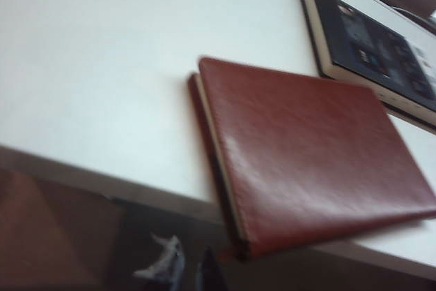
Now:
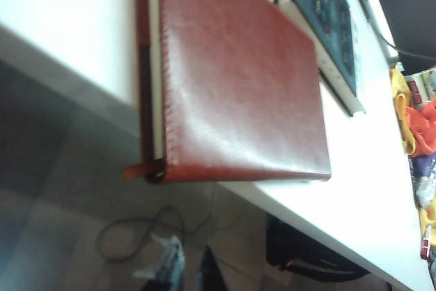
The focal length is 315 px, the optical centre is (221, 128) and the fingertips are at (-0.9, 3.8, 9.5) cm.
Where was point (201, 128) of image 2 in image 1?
[272, 203]
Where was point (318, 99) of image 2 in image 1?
[396, 138]
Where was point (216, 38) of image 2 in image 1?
[266, 127]
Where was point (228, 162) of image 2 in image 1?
[307, 226]
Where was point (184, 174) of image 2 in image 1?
[266, 247]
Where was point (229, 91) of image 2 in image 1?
[291, 165]
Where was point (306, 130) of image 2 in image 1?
[391, 172]
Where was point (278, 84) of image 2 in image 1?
[341, 140]
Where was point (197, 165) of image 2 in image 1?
[276, 236]
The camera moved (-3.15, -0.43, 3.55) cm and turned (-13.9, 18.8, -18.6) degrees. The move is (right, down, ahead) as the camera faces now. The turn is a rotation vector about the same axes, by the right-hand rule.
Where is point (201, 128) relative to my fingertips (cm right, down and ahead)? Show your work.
In image 1: (272, 203)
Lens distortion: small
Corrected for the turn = (272, 203) rotated by (13.9, -18.8, 18.6) degrees = (155, 122)
Shift in x = 155 − 201 = -46 px
Pixels from centre = 155 − 221 = -66 px
Depth = (focal length × move right − pixels from centre × move ahead) ÷ shift = (315 × (-3.15) − (-66) × 3.55) ÷ (-46) = (-992.25 − (-234.3)) ÷ (-46) = -757.95 ÷ (-46) = 16.5 cm
Right of the camera = (x − centre x) × depth ÷ focal length = (201 − 221) × 16.5 ÷ 315 = -1.0 cm
Down from the camera = (y − centre y) × depth ÷ focal length = (128 − 128) × 16.5 ÷ 315 = 0.0 cm
From the fingertips = (right, down, depth) − fingertips = (-1.0, 0.0, 16.5) − (-0.9, 3.8, 9.5) = (-0.1, -3.8, 7.0) cm
Between the fingers? no
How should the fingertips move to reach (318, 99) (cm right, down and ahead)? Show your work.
In image 1: (396, 138)
Lens distortion: small
Corrected for the turn = (396, 138) rotated by (13.9, -18.8, 18.6) degrees = (281, 99)
Shift in x = 281 − 318 = -37 px
Pixels from centre = 281 − 221 = 60 px
Depth = (focal length × move right − pixels from centre × move ahead) ÷ shift = (315 × (-3.15) − 60 × 3.55) ÷ (-37) = (-992.25 − 213) ÷ (-37) = -1205.25 ÷ (-37) = 32.6 cm
Right of the camera = (x − centre x) × depth ÷ focal length = (318 − 221) × 32.6 ÷ 315 = 10.0 cm
Down from the camera = (y − centre y) × depth ÷ focal length = (99 − 128) × 32.6 ÷ 315 = -3.0 cm
From the fingertips = (right, down, depth) − fingertips = (10.0, -3.0, 32.6) − (-0.9, 3.8, 9.5) = (10.9, -6.8, 23.1) cm
Between the fingers? no
